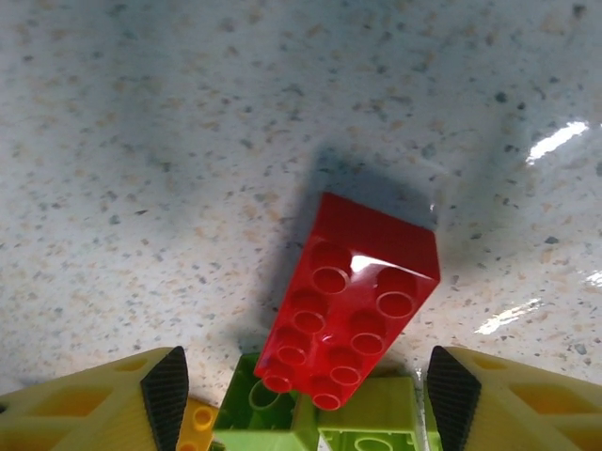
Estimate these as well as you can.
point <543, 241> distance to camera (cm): 9
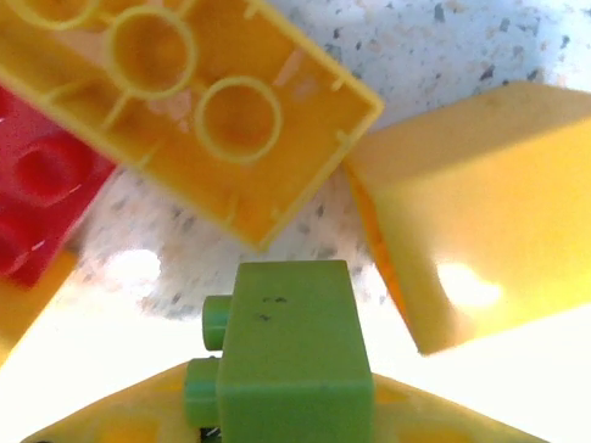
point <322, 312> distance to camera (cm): 7
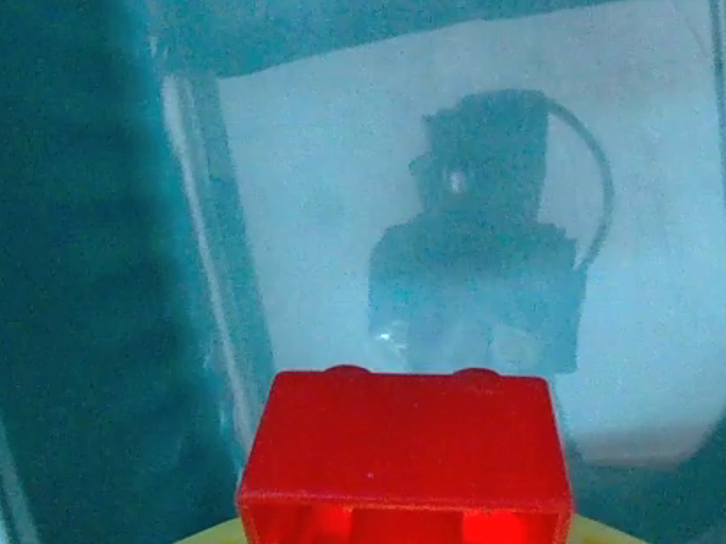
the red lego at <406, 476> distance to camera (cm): 7
